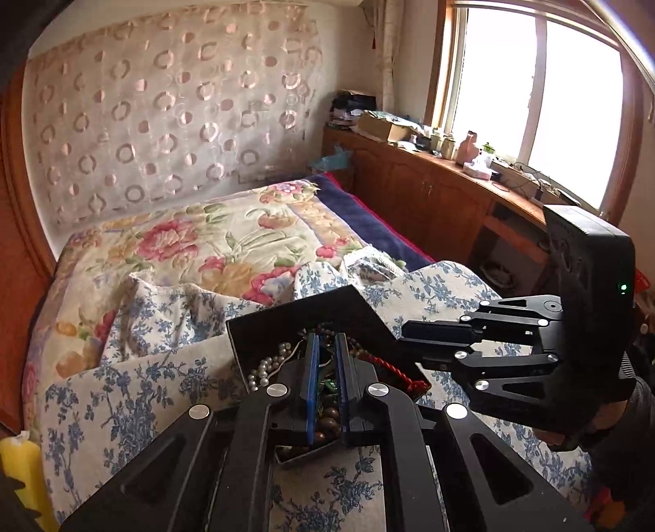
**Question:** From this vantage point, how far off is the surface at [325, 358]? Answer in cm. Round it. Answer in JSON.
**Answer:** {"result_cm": 21}

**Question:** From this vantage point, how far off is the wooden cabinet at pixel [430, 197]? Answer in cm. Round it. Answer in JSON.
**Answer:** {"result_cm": 133}

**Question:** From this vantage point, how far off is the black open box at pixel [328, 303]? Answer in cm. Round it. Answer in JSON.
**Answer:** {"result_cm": 25}

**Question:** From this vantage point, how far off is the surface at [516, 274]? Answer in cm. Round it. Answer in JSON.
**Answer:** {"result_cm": 130}

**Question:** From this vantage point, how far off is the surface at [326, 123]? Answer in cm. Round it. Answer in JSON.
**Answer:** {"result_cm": 190}

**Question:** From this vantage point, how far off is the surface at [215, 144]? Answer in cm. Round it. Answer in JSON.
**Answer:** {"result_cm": 154}

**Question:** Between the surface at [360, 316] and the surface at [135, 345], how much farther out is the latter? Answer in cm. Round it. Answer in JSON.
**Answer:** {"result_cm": 20}

